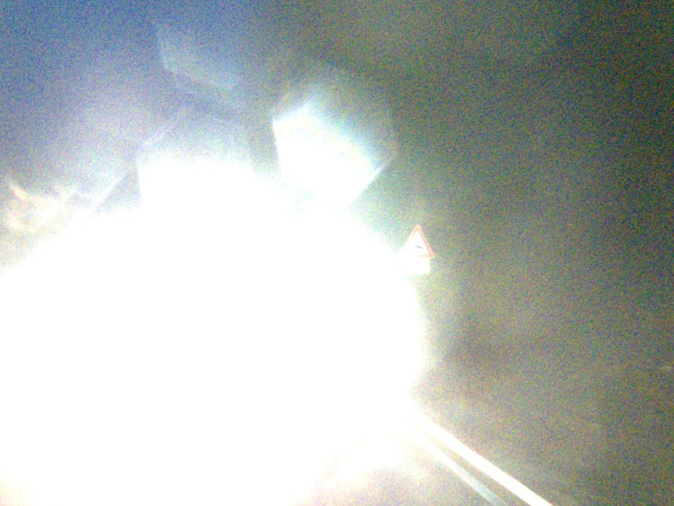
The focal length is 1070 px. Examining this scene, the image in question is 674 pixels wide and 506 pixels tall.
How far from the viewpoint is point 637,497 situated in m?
9.14

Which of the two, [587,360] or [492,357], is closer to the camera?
[587,360]

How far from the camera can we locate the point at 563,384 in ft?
49.3

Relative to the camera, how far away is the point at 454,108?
103 feet

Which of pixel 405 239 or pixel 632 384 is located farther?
pixel 405 239

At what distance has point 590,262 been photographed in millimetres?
19066

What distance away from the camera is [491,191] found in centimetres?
2439

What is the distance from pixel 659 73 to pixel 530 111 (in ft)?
22.6

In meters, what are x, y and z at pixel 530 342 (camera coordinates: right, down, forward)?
(3.22, 1.42, 17.90)

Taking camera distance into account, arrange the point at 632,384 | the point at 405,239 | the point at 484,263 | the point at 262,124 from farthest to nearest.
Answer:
the point at 262,124 → the point at 484,263 → the point at 405,239 → the point at 632,384

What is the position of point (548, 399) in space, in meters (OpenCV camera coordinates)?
(2.92, 1.94, 14.86)

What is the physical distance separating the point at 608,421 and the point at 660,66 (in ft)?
16.7

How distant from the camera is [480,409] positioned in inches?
623

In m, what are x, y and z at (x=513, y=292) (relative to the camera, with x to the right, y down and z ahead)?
(3.99, 0.85, 24.34)

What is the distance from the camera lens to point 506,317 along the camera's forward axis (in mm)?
23331

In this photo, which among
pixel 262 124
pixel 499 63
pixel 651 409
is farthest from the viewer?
pixel 262 124

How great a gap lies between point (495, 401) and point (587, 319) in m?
2.52

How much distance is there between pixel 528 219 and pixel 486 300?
4.75 meters

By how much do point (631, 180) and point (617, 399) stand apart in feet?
20.0

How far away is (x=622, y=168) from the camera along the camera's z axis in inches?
720

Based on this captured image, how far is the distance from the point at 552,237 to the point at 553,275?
718 millimetres

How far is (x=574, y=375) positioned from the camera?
15.1 m

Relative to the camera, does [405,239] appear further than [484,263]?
No
